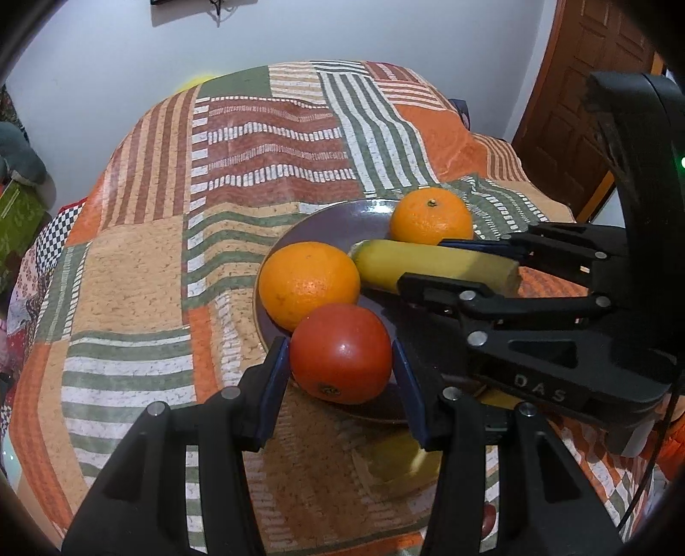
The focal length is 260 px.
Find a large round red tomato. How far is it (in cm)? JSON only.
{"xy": [341, 352], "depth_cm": 10.1}
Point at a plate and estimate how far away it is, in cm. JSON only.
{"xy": [341, 224], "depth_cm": 22.9}
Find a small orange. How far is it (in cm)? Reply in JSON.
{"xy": [431, 215], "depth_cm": 17.6}
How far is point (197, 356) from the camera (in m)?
0.164
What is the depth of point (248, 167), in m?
0.255
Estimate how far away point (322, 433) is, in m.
0.134
